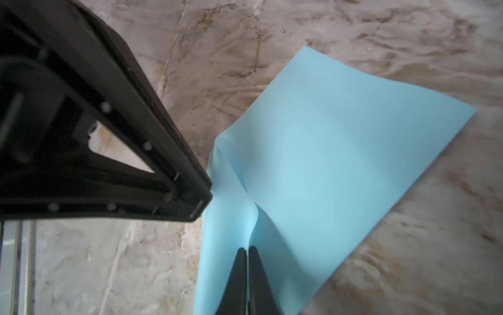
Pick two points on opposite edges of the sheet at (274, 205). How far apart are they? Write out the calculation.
Real span: about 16.0 cm
Opposite edges: (195, 295), (387, 79)
Span in the image = sqrt((387 - 195)^2 + (295 - 79)^2) = 289 px
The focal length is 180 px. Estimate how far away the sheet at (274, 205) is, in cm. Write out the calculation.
Depth = focal length * real span / span in the image = 180 * 16.0 / 289 = 10.0 cm
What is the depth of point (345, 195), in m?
0.09
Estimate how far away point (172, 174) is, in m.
0.07
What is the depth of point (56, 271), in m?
0.14
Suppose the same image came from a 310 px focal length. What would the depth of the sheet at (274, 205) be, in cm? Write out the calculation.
Depth = focal length * real span / span in the image = 310 * 16.0 / 289 = 17.2 cm
